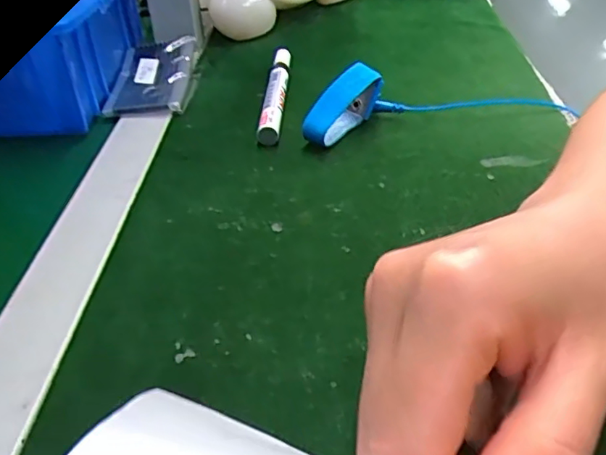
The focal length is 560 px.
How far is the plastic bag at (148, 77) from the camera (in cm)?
46.5
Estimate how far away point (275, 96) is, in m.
0.432
